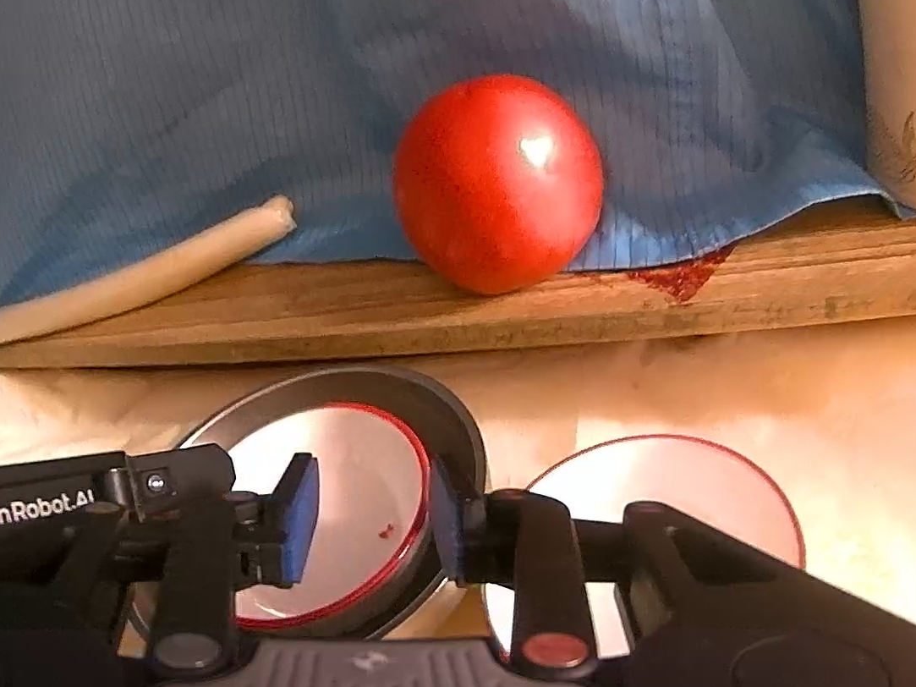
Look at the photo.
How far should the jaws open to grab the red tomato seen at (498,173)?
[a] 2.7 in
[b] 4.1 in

a

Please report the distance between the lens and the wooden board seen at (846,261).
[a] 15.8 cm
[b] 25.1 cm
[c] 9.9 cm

a

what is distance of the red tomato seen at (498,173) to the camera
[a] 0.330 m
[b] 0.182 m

b

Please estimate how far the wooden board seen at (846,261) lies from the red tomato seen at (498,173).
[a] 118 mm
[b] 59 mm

a

